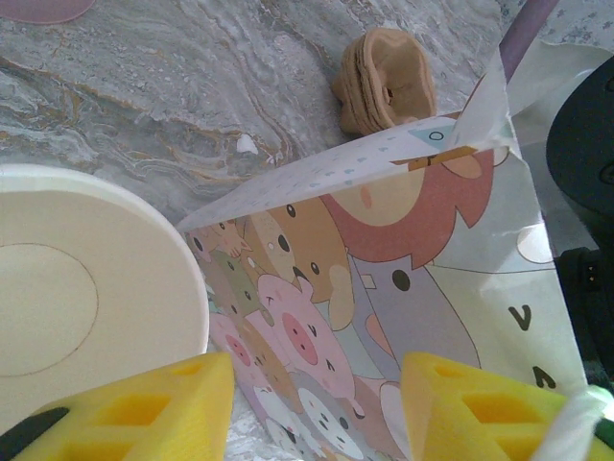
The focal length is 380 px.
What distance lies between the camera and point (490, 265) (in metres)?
0.089

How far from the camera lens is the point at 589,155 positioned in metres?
0.082

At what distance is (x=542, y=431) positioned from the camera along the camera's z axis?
0.057 meters

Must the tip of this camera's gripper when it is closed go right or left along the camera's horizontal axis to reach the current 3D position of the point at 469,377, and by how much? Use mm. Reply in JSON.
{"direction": "right", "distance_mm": 30}

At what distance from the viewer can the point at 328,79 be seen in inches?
16.22

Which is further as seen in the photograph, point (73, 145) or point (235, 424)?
point (235, 424)

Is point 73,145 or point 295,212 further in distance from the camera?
point 73,145

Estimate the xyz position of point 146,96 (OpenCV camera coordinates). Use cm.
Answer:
(-12.7, -10.3, 28.7)

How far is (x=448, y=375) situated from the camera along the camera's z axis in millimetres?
78

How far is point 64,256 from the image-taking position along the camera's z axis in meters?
0.185

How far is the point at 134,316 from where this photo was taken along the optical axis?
16.2 centimetres

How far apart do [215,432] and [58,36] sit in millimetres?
290

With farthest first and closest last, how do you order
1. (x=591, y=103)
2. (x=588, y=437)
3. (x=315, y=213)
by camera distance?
(x=315, y=213)
(x=591, y=103)
(x=588, y=437)

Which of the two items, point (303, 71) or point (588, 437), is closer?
point (588, 437)

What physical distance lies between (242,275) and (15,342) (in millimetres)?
107

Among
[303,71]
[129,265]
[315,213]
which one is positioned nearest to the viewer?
[315,213]

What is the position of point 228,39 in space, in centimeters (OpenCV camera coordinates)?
(-7.5, -17.2, 33.7)

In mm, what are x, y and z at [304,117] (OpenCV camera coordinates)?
(-7, -116, 385)

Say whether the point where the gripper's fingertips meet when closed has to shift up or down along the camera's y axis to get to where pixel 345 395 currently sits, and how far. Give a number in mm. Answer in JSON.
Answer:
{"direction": "down", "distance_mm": 43}

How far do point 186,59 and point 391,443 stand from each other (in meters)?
0.310

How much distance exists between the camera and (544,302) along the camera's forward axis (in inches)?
3.26

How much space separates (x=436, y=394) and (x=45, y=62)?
30.3 cm

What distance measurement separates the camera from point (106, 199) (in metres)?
0.111

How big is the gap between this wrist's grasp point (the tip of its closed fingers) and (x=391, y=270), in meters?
0.039

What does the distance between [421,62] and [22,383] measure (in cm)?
42.0

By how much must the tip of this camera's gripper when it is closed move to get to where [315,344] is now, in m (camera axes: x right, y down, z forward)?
(0.000, 0.017, 0.080)

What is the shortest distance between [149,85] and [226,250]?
0.174 metres
